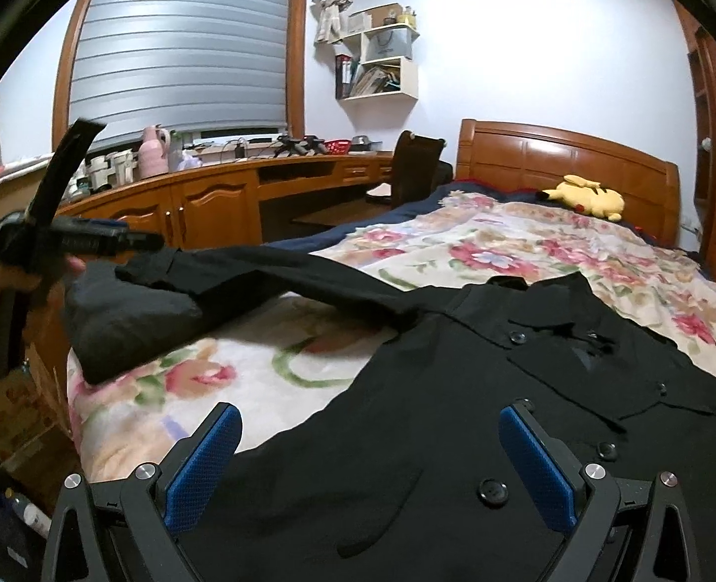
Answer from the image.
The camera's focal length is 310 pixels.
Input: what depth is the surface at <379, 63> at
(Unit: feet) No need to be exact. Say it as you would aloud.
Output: Six feet.
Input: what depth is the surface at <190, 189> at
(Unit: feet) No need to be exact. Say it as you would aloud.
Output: Three feet.
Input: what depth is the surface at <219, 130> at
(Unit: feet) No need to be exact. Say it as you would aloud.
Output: Five feet.
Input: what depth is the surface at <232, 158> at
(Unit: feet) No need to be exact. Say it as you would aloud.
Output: Five feet.
